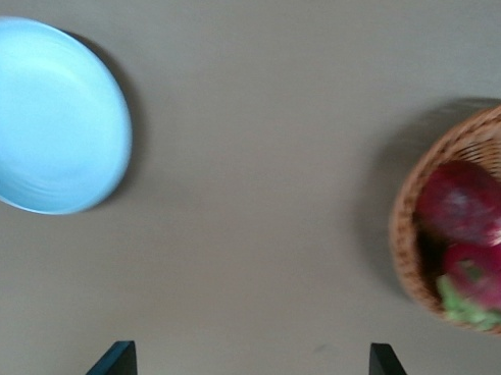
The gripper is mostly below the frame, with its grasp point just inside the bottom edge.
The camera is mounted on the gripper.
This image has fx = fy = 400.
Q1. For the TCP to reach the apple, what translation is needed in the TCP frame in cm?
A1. right 17.0, up 5.8, forward 17.4

